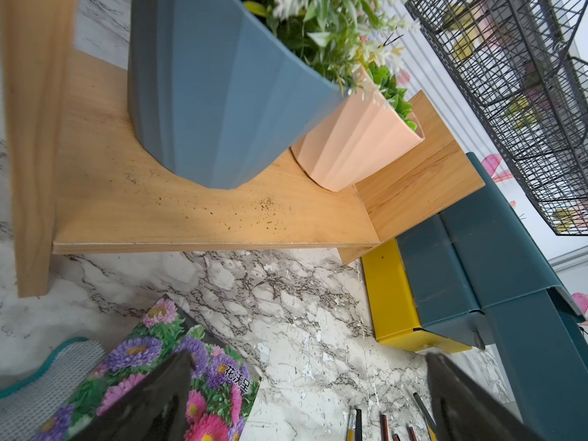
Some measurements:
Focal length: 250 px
real distance the seed packet @ [136, 353] to the surface at [169, 57] (millimeters): 170
real distance the surface at [293, 50] to the surface at [362, 105] (millimeters): 121
real distance the surface at [477, 17] to the surface at [268, 288] (millimeters): 455
real distance the surface at [379, 100] to the surface at [210, 366] (millimeters): 257
the surface at [210, 366] range from camera (millimeters): 198
